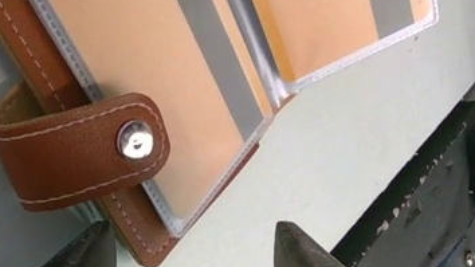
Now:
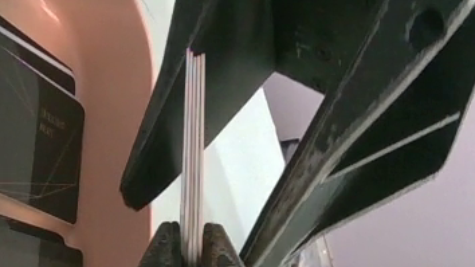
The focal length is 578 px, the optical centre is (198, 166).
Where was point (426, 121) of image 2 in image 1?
moved
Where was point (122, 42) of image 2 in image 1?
out of view
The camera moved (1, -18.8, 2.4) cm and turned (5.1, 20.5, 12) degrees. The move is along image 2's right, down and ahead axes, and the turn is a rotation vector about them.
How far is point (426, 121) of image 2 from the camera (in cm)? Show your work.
In image 1: it moved, so can't triangulate
Depth by eye ≈ 16.2 cm
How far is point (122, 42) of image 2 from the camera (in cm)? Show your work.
In image 1: out of view, so can't triangulate
Depth by eye ≈ 25.1 cm
